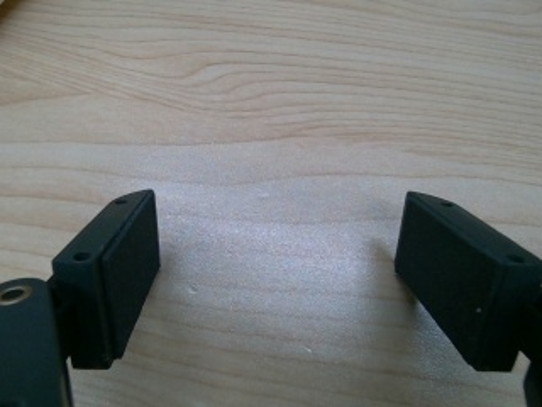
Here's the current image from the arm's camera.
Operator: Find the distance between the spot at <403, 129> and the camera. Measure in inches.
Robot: ~5.2 inches
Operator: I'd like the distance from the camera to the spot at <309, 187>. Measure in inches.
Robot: ~4.6 inches
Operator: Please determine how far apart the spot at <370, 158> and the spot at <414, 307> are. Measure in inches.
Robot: ~1.9 inches
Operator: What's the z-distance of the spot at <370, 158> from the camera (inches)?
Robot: ~4.9 inches
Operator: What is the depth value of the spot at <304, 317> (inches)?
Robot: ~3.9 inches
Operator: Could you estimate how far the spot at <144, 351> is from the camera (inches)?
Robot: ~3.6 inches
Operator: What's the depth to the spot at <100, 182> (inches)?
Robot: ~4.5 inches
